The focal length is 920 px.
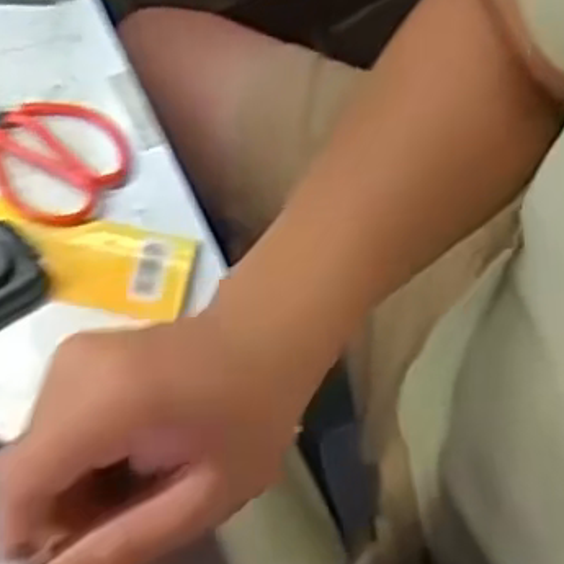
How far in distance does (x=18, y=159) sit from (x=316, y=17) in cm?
57.1

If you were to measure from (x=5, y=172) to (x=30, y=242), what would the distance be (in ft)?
0.18

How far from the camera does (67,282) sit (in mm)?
512

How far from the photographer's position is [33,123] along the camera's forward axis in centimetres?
54.7

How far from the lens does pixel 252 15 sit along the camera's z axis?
1.01m

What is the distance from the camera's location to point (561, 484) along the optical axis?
0.36 metres

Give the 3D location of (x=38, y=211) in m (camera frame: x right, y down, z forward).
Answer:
(-0.144, -0.042, 0.527)

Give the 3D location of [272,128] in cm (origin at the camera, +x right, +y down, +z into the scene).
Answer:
(-0.9, -11.7, 69.0)

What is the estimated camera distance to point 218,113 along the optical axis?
0.70 meters

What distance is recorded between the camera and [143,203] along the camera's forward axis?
540mm

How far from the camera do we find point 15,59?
56.6 centimetres

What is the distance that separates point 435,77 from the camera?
0.40 meters

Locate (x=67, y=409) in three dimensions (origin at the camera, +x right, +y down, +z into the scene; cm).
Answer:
(-6.6, 3.9, 27.7)

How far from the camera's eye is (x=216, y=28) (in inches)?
28.26
